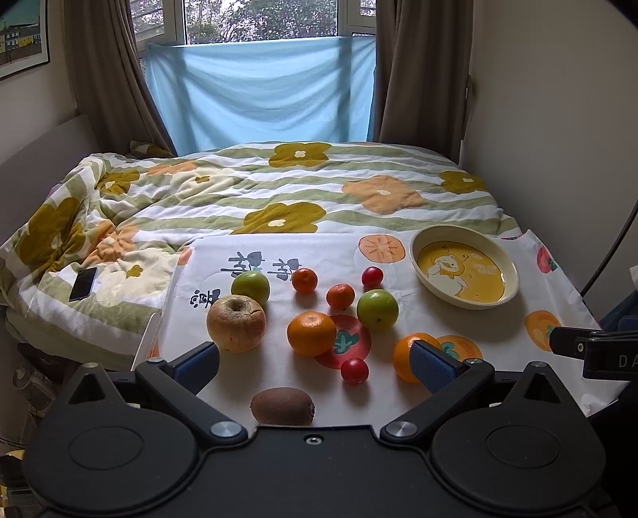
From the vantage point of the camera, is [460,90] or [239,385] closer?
[239,385]

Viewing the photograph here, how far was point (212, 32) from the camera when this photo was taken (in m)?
1.147

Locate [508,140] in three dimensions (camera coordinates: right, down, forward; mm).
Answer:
(874, -610, 1023)

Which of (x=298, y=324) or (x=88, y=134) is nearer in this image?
(x=298, y=324)

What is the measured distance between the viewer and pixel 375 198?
0.992 metres

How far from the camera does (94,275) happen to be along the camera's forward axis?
732 mm

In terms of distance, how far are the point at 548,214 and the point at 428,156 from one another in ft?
2.171

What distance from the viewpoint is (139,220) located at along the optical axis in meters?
0.947

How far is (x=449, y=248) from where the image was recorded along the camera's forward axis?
50.3 cm

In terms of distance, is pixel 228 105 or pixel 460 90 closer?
pixel 460 90

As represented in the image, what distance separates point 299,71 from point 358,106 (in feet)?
1.320

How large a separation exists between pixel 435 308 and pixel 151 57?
1.842 metres

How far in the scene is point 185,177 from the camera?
3.600ft

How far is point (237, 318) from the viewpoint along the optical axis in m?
0.324

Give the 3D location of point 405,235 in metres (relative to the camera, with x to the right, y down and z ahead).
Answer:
(0.174, -0.078, 0.541)

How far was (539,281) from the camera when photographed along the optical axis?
0.446 m

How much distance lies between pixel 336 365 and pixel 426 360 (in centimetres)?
24.2

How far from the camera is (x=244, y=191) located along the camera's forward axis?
3.493 feet

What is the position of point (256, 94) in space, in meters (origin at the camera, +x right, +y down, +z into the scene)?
(-0.318, -1.017, 1.418)

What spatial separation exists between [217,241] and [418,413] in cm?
51.3

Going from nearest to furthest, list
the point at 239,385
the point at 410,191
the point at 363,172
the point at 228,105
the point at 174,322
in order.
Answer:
1. the point at 239,385
2. the point at 174,322
3. the point at 410,191
4. the point at 363,172
5. the point at 228,105

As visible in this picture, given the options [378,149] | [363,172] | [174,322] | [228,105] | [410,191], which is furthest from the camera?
[228,105]

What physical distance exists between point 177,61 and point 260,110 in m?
0.596
